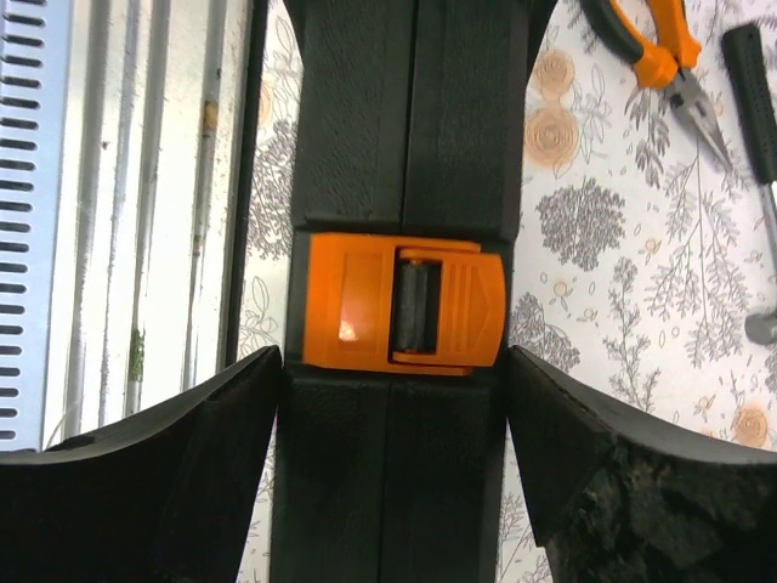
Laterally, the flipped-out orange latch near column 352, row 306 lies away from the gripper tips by one centimetre to the left.
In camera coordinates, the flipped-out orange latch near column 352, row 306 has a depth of thirteen centimetres.
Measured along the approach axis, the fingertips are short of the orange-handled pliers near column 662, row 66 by twenty-two centimetres.
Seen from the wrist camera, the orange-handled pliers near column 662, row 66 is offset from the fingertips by seventeen centimetres to the right.
